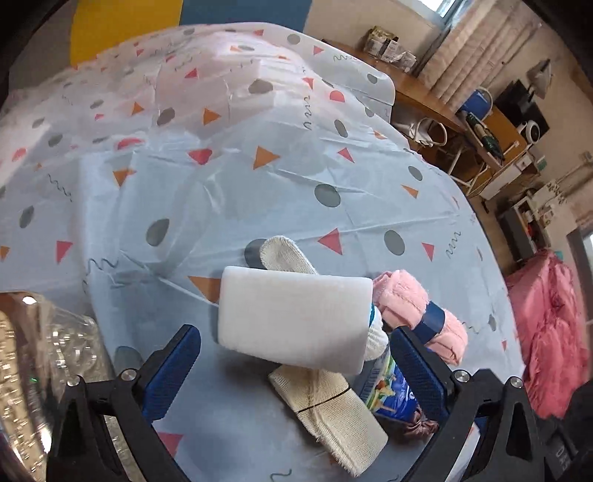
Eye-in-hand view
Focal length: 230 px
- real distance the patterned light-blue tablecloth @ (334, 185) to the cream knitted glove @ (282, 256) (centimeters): 14
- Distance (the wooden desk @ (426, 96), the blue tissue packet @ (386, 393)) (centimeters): 99
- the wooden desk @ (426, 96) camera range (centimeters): 62
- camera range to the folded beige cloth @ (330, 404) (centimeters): 13
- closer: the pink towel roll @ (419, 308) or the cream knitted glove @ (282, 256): cream knitted glove
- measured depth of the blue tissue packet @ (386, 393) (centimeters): 15
